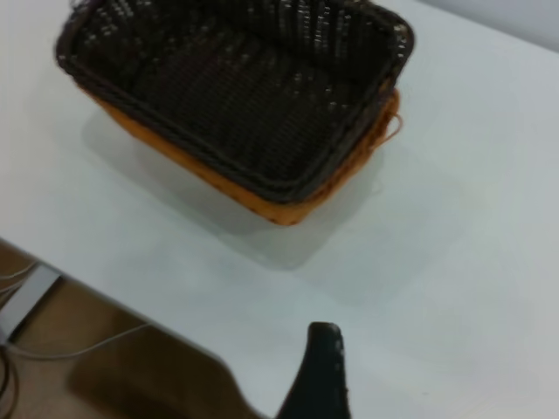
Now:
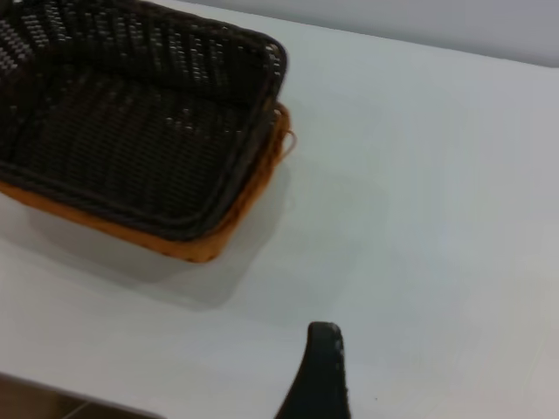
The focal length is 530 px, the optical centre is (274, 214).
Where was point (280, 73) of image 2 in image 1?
[404, 56]
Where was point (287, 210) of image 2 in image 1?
[376, 193]
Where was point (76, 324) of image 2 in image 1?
[161, 256]
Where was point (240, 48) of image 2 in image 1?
[368, 24]
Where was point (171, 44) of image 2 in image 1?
[300, 8]
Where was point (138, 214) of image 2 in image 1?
[239, 168]
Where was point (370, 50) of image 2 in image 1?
[495, 46]
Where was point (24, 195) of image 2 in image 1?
[138, 129]
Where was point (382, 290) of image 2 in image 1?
[455, 292]
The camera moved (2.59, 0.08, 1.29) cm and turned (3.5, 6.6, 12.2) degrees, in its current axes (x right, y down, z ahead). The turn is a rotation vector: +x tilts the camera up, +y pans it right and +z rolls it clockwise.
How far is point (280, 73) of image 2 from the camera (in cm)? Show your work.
Match in image 1: (404, 56)
Lens distortion: small
Corrected for the turn = (404, 56) rotated by (-3.5, -6.6, -12.2) degrees = (308, 76)
Disparity in x = 308 − 280 = 28 px
Pixels from centre = 308 − 274 = 34 px
Depth = (focal length × move right − pixels from centre × move ahead) ÷ disparity = (530 × 2.59 − 34 × 1.29) ÷ 28 = (1372.7 − 43.86) ÷ 28 = 1328.84 ÷ 28 = 47.5 cm
